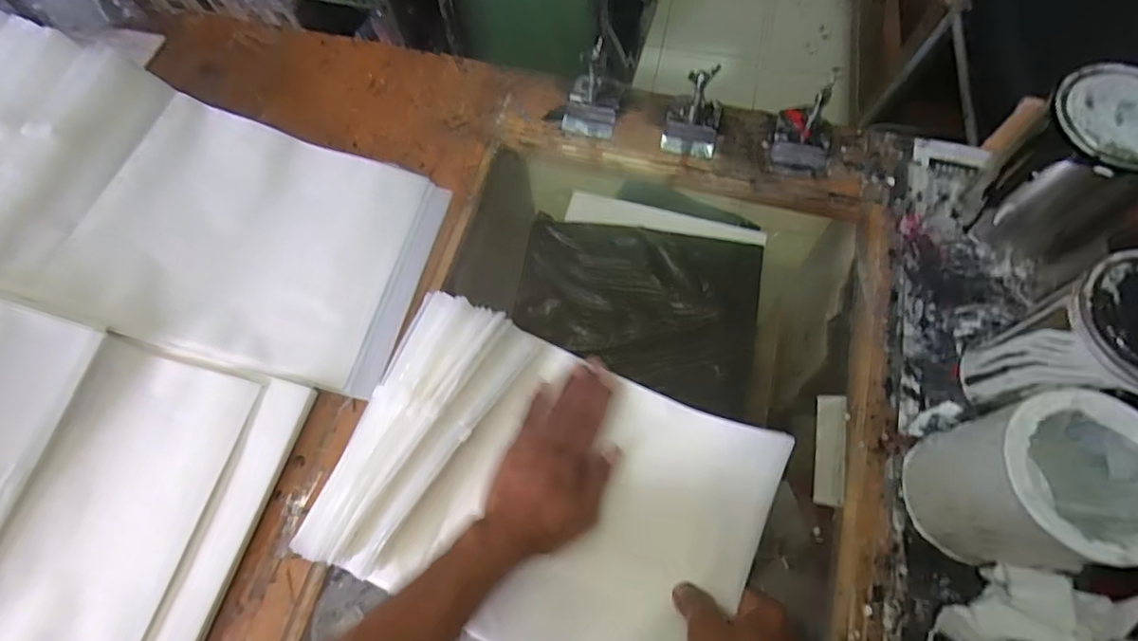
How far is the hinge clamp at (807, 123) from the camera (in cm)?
61.7
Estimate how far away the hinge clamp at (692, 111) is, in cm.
64.0
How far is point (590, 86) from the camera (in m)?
0.625
